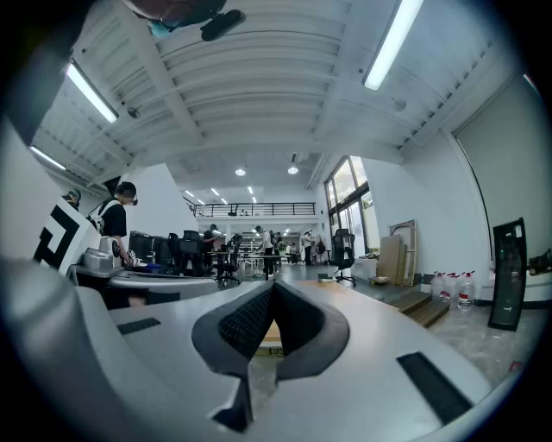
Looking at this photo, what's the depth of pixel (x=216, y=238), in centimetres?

404.7 centimetres.

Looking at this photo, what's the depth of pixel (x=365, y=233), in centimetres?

373.8 centimetres.

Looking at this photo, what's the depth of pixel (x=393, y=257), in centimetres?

203.7 centimetres.

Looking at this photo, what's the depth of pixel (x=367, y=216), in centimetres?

369.4 centimetres.

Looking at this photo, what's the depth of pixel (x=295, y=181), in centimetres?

699.3 centimetres.

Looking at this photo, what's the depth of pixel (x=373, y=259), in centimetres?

249.3 centimetres.

